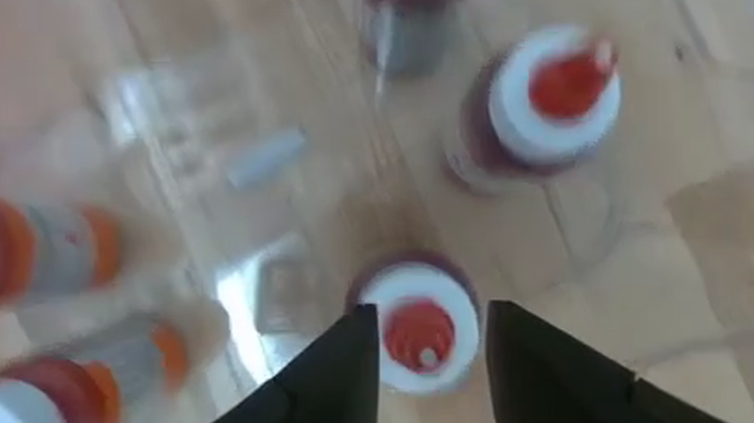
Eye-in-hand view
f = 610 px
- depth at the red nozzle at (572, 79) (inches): 5.0
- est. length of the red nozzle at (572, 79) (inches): 0.7
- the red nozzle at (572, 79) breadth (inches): 0.5
